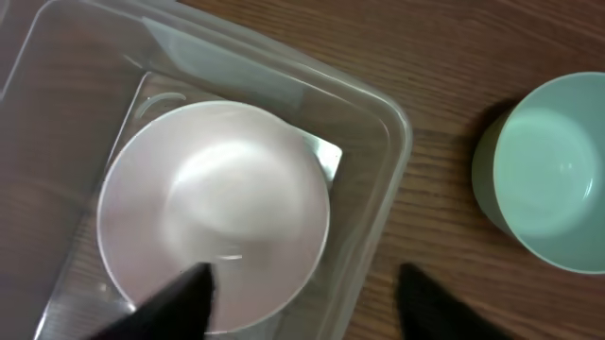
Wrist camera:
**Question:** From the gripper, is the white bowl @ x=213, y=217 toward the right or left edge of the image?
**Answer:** Left.

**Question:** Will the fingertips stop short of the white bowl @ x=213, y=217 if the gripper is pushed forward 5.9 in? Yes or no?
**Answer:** No.

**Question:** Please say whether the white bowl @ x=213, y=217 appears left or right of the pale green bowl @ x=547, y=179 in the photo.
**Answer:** Left.

